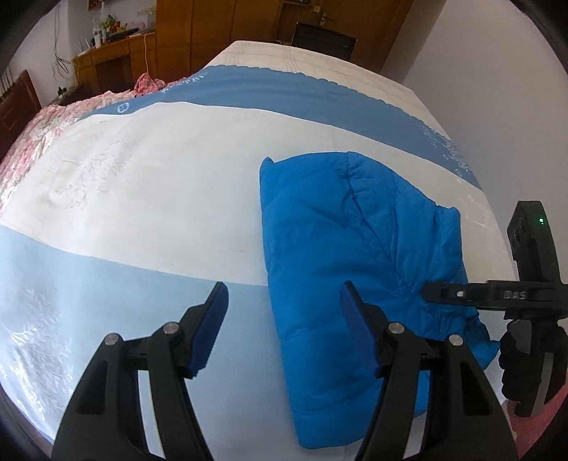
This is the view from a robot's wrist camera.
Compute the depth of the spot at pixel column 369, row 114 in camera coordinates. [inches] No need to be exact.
Approximately 20 in.
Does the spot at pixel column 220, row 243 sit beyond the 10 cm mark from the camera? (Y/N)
Y
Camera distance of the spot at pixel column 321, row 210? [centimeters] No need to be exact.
It's 19 cm away.
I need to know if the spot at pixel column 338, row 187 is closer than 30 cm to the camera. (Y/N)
Y
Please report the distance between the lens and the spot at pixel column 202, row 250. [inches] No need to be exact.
Looks like 9 in.
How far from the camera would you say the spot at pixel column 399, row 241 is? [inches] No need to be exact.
The depth is 7 in.
